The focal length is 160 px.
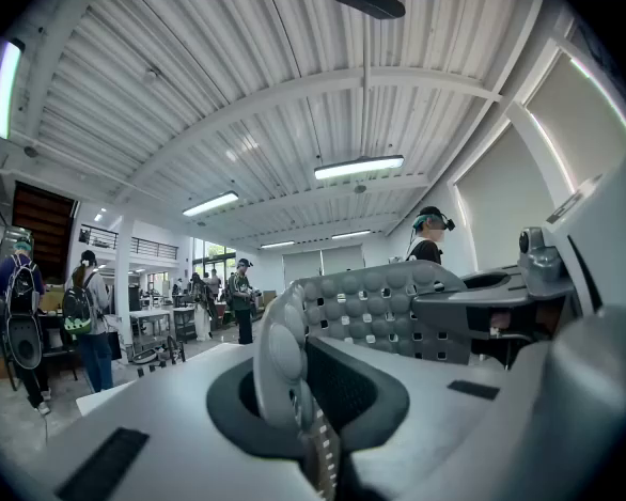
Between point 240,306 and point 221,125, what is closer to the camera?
point 221,125

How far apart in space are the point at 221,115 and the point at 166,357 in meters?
3.502

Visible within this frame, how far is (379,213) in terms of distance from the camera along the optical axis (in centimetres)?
424.5

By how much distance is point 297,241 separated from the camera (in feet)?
15.463

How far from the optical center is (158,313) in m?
2.120

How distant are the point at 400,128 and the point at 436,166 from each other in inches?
44.20

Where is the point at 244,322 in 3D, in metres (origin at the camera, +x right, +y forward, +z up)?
(-1.192, 2.515, -1.249)

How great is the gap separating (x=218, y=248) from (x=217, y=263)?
45.4 centimetres

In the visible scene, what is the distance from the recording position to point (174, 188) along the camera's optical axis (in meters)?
2.076

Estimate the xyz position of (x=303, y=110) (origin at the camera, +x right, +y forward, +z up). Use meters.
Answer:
(-0.072, 1.411, 1.477)

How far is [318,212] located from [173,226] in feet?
11.299

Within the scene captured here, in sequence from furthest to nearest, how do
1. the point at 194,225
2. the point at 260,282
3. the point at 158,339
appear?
the point at 260,282
the point at 194,225
the point at 158,339

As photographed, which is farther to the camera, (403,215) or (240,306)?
(403,215)

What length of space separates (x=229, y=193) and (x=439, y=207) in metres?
3.642

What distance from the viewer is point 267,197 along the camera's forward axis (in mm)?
2937

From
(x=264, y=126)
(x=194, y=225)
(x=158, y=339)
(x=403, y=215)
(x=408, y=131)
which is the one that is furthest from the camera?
(x=403, y=215)

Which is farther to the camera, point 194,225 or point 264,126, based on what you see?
point 194,225

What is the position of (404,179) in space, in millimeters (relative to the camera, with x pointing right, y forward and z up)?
(1652, 2627, 1276)

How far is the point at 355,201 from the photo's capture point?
3.563m

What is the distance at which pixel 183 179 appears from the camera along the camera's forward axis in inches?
77.50

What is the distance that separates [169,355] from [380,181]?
4776 mm

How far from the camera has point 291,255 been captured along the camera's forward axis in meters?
4.783

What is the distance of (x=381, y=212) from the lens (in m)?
4.185
